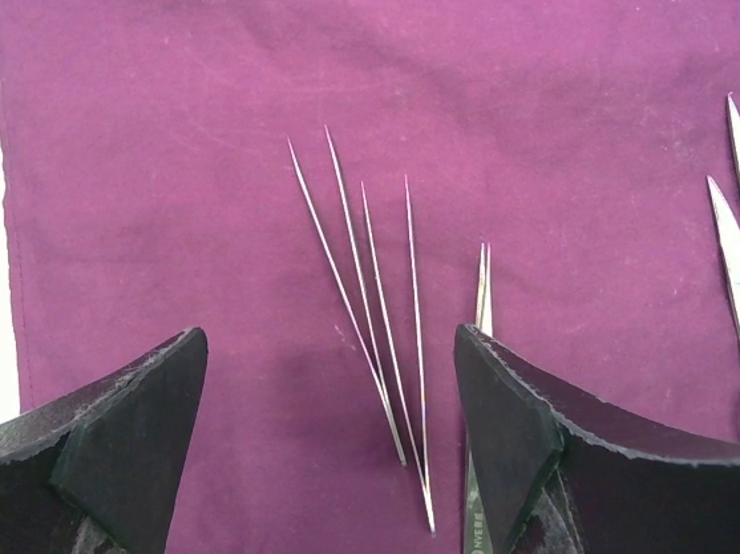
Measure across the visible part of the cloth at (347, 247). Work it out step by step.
True size ≈ 27.9 cm
Edge pixels: (9, 247), (718, 247)
Size in pixels = 718 - 9 = 709 px
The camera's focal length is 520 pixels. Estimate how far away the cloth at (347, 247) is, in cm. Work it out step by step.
Depth = focal length * true size / size in pixels = 520 * 27.9 / 709 = 20.5 cm
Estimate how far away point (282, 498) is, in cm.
19.1
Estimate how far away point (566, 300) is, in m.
0.194
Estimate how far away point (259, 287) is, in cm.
20.1
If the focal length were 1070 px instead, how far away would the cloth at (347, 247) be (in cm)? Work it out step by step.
Depth = focal length * true size / size in pixels = 1070 * 27.9 / 709 = 42.1 cm
